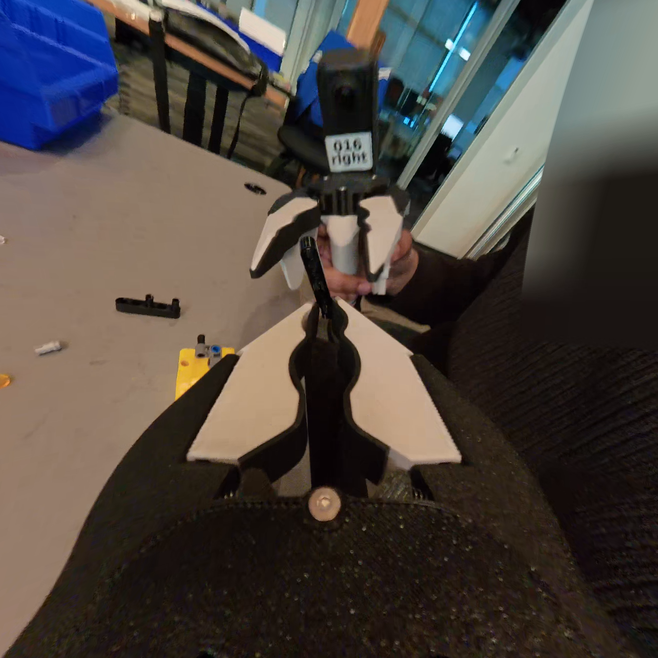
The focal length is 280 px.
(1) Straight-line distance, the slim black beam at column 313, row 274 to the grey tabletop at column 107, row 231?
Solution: 22.1 centimeters
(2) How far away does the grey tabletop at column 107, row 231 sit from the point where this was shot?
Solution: 23.8 centimeters
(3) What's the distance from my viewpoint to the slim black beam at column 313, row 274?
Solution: 13.1 centimeters
